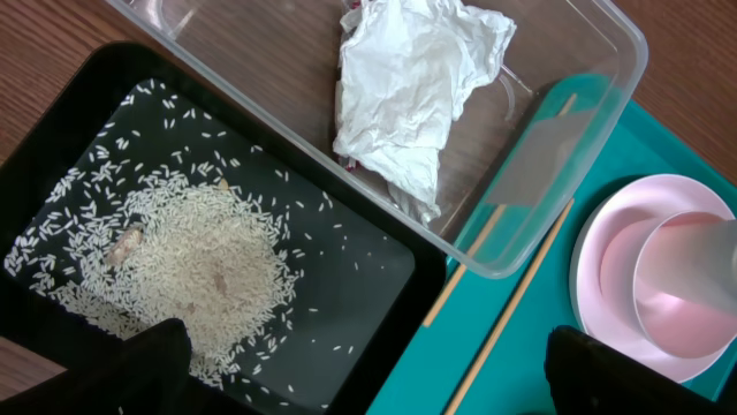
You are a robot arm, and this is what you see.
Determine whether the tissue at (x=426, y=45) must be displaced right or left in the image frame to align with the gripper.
left
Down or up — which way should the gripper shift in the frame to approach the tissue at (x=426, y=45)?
up
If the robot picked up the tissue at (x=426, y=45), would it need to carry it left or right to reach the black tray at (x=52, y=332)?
left
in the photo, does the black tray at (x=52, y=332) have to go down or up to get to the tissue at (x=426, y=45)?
up
